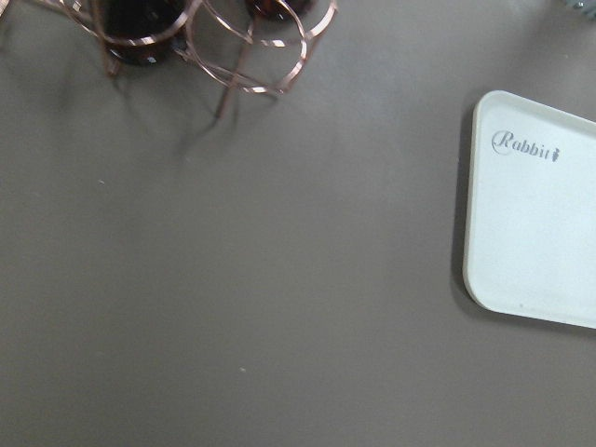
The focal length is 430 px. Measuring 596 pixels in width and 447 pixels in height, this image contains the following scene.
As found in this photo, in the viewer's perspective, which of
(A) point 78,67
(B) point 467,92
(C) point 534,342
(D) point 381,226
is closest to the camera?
(A) point 78,67

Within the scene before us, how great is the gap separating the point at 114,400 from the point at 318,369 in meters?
0.15

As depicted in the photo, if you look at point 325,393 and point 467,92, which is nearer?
point 325,393

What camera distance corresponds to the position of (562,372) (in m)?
0.41

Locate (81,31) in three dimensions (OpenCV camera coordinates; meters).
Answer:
(-0.166, -0.149, 0.331)

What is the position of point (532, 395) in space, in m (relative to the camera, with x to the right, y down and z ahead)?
(0.215, 0.156, 0.398)

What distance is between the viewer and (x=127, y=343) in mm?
303

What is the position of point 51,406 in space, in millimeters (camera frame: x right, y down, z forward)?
(-162, 118, 283)

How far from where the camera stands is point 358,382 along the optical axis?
0.35 meters

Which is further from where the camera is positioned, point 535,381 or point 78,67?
point 535,381

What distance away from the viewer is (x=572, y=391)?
413 millimetres

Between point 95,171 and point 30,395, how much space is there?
6.15 inches

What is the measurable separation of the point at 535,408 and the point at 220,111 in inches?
15.24

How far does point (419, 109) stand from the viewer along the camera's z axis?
41.5 centimetres

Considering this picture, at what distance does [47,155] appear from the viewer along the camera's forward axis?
0.31 metres

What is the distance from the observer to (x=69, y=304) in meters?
0.30

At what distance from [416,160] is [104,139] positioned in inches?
10.50

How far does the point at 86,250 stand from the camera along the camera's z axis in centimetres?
30.6

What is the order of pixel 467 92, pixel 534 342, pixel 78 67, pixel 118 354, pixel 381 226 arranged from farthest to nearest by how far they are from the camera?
1. pixel 467 92
2. pixel 534 342
3. pixel 381 226
4. pixel 78 67
5. pixel 118 354

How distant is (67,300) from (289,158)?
19.7 centimetres

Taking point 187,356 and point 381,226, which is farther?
point 381,226

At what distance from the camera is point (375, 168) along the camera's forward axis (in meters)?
0.39

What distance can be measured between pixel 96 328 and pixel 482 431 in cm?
32.8
